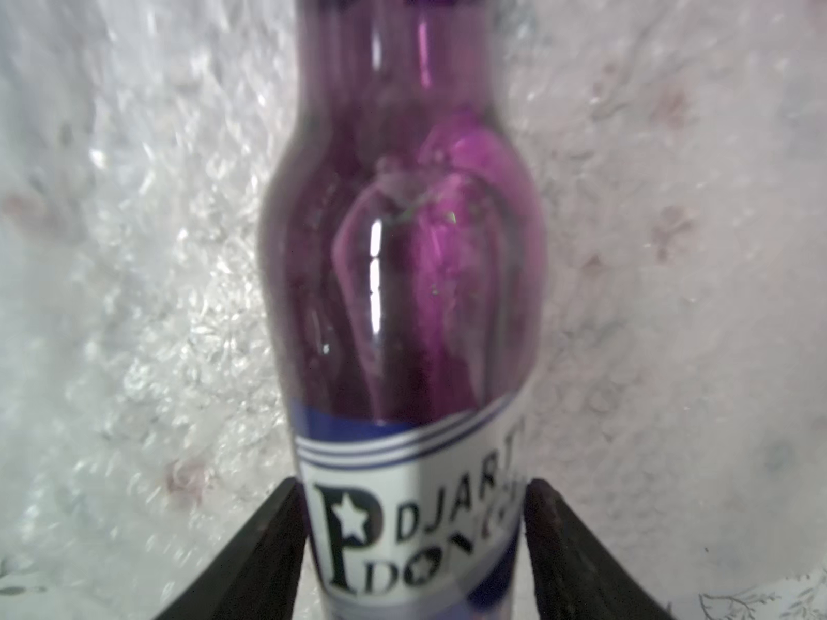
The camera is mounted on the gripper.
**Question:** Find the label in the camera frame (x forward, y left, z up) and report its coordinates in inches.
**Answer:** 2.6, 0.2, -1.8

